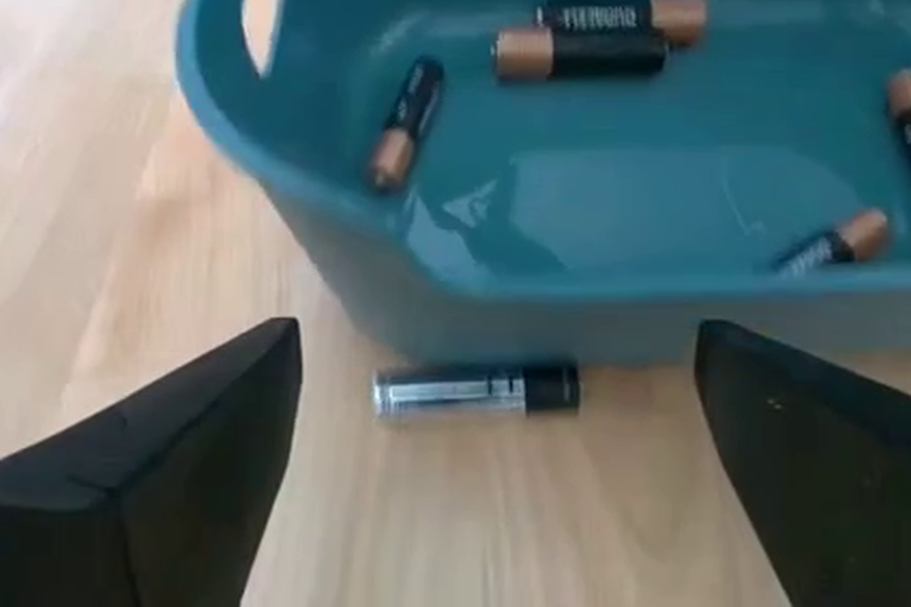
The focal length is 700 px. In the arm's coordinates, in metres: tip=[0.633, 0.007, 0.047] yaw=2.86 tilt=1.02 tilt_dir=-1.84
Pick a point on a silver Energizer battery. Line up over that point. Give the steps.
Silver Energizer battery: pixel (416, 391)
Spot straight below the gripper: (509, 428)
Offset right in the image ≈ -0.018 m
Offset up in the image ≈ 0.008 m
Image right, in the arm's axes = (cos(yaw), sin(yaw)) = (cos(2.86), sin(2.86)) = (-0.961, 0.278)
Image up, in the arm's axes = (-sin(yaw), cos(yaw)) = (-0.278, -0.961)
Move = offset right × image right + offset up × image up = -0.018 × (-0.961, 0.278) + 0.008 × (-0.278, -0.961) = (0.015, -0.013) m
Target = tip + move = (0.633, 0.007) + (0.015, -0.013) = (0.648, -0.006) m
Length of the move = √(0.015² + (-0.013)²) = 0.01985 m
Lined up to begin with (within 0.02 m)? 0.01985 < 0.02, so yes
